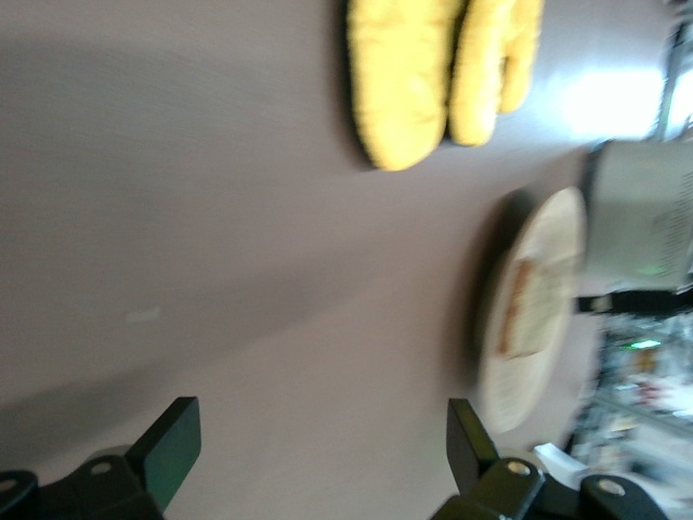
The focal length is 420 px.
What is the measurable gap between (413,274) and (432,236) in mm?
38

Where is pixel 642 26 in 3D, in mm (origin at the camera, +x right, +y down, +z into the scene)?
(561, -457, 799)

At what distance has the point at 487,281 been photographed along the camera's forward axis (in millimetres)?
470

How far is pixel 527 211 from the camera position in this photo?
0.522 meters

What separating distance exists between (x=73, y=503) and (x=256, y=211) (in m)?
0.140

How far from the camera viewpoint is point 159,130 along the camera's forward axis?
0.542 ft

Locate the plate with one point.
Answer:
(543, 314)

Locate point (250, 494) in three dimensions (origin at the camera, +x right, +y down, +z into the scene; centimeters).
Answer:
(-5.9, 13.8, 25.0)

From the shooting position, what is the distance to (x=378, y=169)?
0.277 meters

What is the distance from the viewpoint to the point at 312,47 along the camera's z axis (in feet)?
0.703

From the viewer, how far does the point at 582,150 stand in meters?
0.659

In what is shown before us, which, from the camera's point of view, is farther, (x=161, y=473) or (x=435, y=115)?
(x=435, y=115)

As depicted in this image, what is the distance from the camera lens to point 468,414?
136mm

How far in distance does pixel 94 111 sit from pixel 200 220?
5.8 cm

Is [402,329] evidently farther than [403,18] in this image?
Yes

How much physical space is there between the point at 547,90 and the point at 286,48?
398 mm

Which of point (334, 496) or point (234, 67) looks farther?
point (334, 496)

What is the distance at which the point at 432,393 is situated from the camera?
0.420 metres
